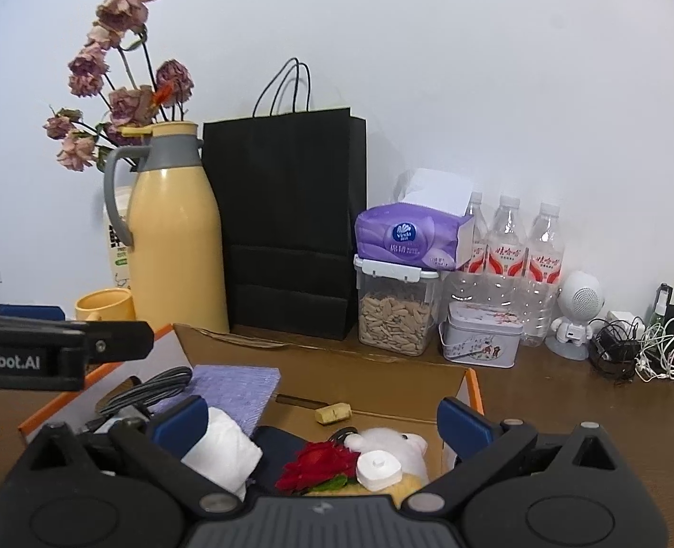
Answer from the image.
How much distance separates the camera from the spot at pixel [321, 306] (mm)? 509 millimetres
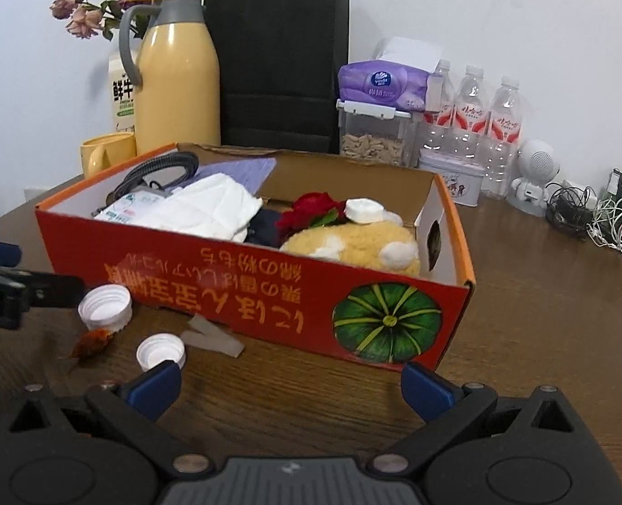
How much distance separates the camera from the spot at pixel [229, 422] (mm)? 156 millimetres
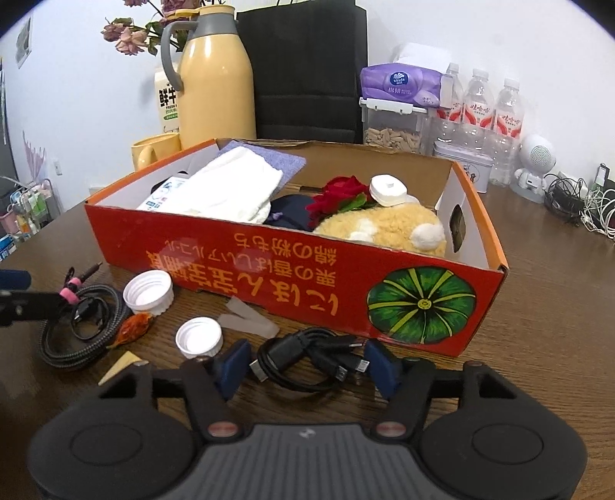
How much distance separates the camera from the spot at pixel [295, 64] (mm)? 415 millimetres
